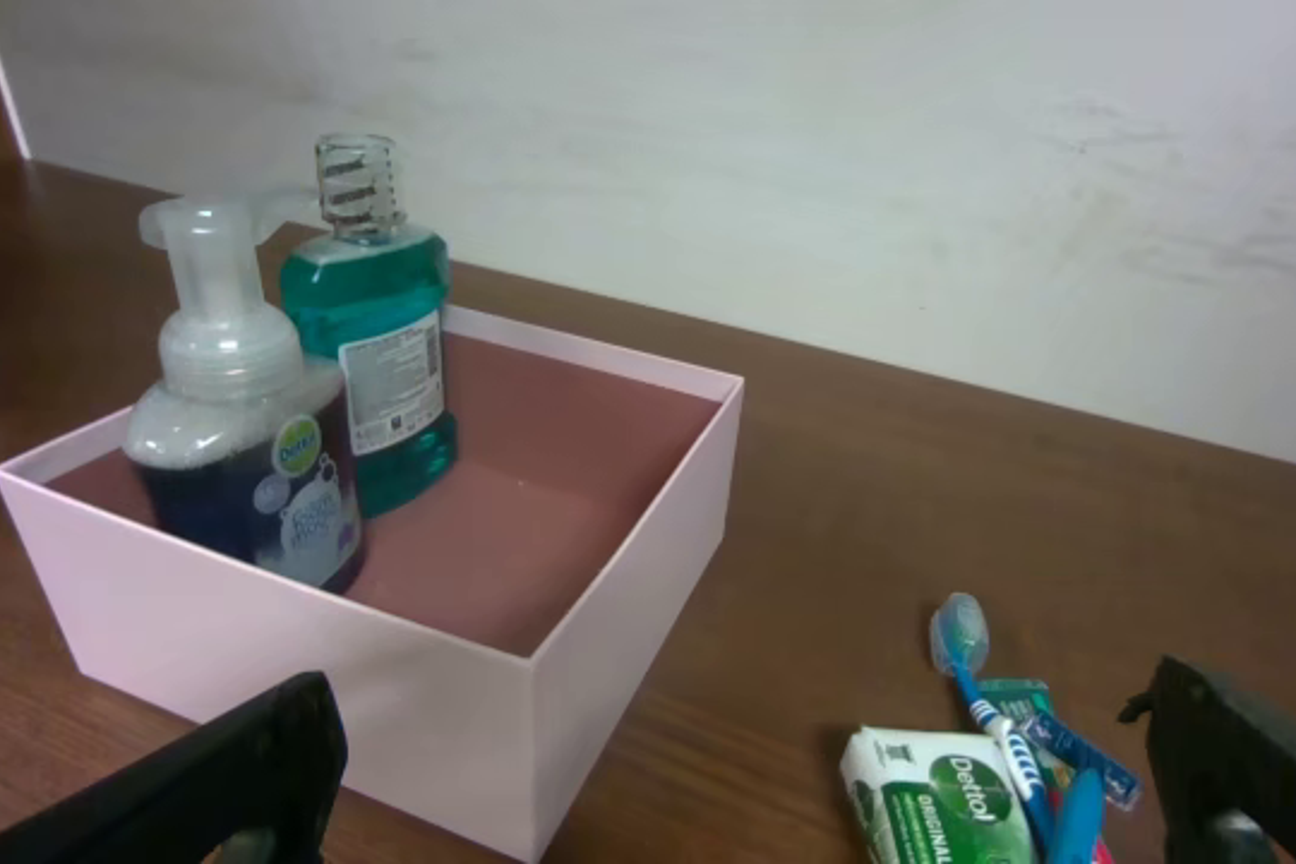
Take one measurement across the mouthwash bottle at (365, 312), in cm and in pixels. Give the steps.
Actual size ≈ 17.5 cm
Opposite edges: (358, 136), (375, 515)
Apparent size = √((375 − 358)² + (515 − 136)²) = 379 px
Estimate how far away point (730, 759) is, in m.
0.28
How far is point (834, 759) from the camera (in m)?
0.29
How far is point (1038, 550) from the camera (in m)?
0.42
